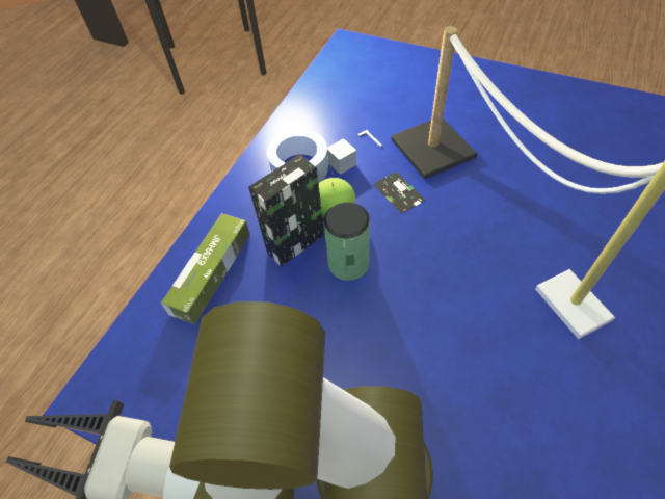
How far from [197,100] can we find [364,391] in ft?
6.435

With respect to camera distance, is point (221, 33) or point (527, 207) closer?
point (527, 207)

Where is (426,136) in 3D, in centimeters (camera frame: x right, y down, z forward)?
(18.0, -21.6, 94.9)

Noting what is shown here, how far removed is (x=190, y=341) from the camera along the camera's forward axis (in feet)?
2.440

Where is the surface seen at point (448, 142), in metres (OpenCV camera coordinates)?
(0.219, -0.202, 0.937)

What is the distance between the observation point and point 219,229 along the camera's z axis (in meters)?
0.813

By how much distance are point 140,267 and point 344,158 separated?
106.6 cm

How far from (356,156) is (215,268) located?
0.358m

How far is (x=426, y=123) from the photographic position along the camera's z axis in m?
0.971

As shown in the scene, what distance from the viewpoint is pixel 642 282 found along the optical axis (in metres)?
0.761

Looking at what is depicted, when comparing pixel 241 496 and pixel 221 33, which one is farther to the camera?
pixel 221 33

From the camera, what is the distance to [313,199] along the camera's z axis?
0.755 meters

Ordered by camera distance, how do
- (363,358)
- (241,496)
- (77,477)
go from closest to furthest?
(241,496) → (77,477) → (363,358)

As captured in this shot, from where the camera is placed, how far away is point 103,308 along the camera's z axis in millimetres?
1607

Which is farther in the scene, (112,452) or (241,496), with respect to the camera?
(112,452)

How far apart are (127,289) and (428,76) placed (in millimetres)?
1172

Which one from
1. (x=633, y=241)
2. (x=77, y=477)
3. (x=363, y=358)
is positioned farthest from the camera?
(x=633, y=241)

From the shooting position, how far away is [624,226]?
1.904 ft

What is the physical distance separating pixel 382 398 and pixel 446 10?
246.3cm

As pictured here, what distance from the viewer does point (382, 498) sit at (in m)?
0.470

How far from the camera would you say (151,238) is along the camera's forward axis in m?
1.763

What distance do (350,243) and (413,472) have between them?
12.46 inches

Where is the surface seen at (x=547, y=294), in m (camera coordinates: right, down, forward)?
(0.321, 0.068, 0.741)
